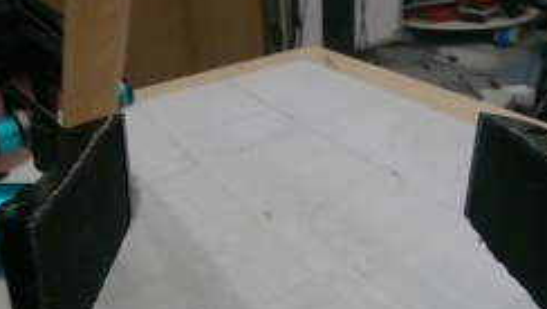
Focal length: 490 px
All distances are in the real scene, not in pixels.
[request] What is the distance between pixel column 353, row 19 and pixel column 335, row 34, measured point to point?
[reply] around 7.5 centimetres
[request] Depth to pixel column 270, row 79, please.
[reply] around 65.5 centimetres
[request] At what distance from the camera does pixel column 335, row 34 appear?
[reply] around 153.1 centimetres
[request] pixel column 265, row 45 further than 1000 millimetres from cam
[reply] yes
